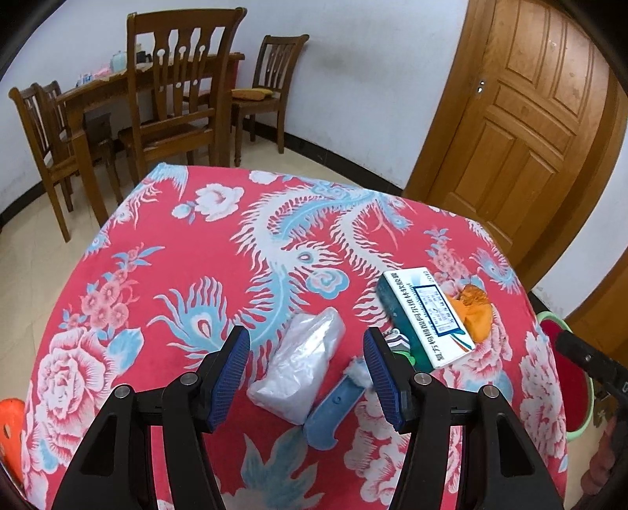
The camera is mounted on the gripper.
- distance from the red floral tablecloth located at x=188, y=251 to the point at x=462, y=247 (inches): 13.2
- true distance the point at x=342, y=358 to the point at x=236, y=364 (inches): 3.5
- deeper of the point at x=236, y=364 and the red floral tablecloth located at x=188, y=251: red floral tablecloth located at x=188, y=251
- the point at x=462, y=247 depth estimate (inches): 11.3
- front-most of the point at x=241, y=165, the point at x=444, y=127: point at x=444, y=127
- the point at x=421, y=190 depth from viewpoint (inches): 49.7
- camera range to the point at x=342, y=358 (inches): 6.4
